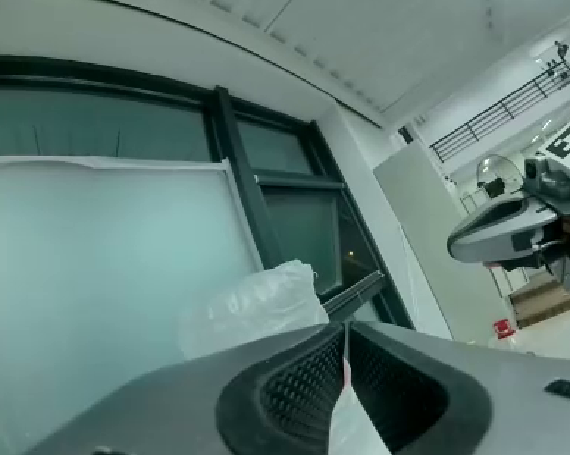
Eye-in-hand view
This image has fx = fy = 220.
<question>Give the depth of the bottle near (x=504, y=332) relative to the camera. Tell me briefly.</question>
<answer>Seen from the camera, the bottle near (x=504, y=332) lies at a depth of 80.2 cm.</answer>
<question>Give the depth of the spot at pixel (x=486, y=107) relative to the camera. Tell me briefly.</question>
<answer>Seen from the camera, the spot at pixel (x=486, y=107) lies at a depth of 400.7 cm.</answer>
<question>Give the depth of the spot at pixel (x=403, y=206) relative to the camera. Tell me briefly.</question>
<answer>Seen from the camera, the spot at pixel (x=403, y=206) lies at a depth of 139.4 cm.</answer>
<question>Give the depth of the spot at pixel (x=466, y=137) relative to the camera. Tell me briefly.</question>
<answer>Seen from the camera, the spot at pixel (x=466, y=137) lies at a depth of 462.6 cm.</answer>
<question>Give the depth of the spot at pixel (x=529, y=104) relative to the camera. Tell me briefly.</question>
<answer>Seen from the camera, the spot at pixel (x=529, y=104) lies at a depth of 313.7 cm.</answer>
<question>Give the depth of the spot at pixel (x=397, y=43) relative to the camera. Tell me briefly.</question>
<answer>Seen from the camera, the spot at pixel (x=397, y=43) lies at a depth of 146.1 cm.</answer>
